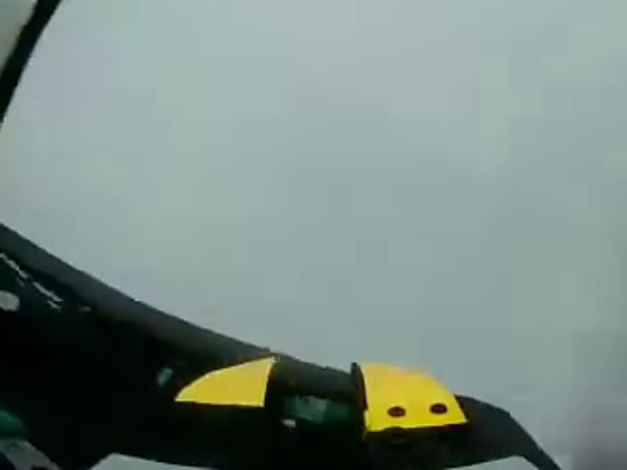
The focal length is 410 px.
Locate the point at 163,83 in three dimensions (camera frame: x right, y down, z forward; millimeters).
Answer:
(-299, -292, 727)

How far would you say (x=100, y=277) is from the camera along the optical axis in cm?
70.6

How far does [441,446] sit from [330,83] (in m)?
0.655

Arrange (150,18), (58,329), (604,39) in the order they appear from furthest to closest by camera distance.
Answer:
1. (150,18)
2. (604,39)
3. (58,329)

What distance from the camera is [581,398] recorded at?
1.673 ft

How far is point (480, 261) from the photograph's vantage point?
0.573 metres

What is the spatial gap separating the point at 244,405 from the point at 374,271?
20.85 inches

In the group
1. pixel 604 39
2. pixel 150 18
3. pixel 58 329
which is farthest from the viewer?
pixel 150 18

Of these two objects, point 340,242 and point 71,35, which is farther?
point 71,35

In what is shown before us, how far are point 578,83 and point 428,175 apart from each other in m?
0.327

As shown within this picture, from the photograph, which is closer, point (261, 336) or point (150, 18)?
point (261, 336)

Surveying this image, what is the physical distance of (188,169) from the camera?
27.20 inches

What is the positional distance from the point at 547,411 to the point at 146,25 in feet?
3.521

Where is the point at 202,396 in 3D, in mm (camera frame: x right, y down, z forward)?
(-27, 40, 91)

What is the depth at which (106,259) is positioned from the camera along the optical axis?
2.320ft

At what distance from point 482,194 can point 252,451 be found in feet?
1.920

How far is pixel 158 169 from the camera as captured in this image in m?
0.705

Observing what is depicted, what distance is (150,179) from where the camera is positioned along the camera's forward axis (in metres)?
0.705

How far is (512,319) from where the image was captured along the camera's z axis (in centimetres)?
55.3

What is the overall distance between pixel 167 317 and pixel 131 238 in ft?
0.594

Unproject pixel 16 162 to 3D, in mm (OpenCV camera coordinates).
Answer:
(-739, -151, 802)

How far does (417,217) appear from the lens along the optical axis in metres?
0.601

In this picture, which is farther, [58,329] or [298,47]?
[298,47]
